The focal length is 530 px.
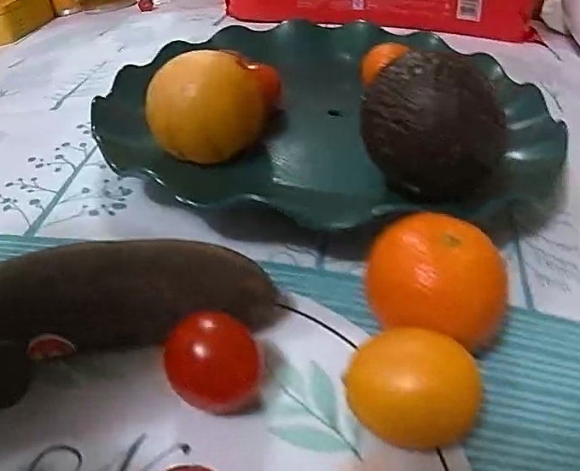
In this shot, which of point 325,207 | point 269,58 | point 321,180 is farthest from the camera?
point 269,58

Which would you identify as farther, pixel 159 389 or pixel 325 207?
pixel 325 207

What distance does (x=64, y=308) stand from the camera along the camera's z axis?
0.142 meters

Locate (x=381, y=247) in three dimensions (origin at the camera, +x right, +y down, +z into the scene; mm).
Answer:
(28, 3, 158)

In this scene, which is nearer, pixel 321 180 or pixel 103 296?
pixel 103 296

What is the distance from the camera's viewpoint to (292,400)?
146 mm

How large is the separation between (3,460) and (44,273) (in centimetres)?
5.9

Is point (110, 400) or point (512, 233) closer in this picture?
point (110, 400)

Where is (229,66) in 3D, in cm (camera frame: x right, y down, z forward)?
(-2.3, -7.6, 22.3)

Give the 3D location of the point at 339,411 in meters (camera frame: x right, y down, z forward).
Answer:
(0.015, 0.049, 0.143)

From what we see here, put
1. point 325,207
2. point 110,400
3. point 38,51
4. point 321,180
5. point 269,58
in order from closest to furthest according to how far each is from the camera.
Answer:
point 110,400 → point 325,207 → point 321,180 → point 269,58 → point 38,51

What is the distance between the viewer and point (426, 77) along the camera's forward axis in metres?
0.192

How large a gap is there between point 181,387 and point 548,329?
0.129 metres

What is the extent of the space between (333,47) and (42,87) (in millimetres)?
219

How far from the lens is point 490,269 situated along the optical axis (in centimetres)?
14.5

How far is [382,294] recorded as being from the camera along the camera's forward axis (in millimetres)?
150

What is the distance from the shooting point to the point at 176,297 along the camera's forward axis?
149 millimetres

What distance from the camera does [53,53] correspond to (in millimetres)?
442

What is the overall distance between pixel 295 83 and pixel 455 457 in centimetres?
23.9

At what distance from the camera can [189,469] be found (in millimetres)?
103

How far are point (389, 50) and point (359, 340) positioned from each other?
17.3 centimetres

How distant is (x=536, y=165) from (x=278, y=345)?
0.147 m

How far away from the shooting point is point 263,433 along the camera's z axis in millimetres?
136
